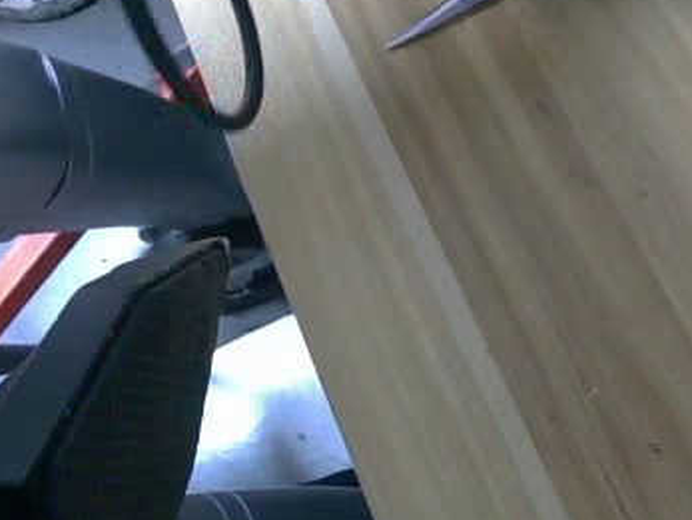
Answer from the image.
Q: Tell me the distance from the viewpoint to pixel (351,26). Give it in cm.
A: 28.5 cm
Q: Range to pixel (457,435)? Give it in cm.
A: 25.4 cm
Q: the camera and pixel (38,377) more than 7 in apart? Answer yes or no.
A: no
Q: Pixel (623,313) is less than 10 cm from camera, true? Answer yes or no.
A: no
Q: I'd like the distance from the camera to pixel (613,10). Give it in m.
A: 0.262 m
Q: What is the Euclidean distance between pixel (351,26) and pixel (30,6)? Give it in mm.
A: 998 mm
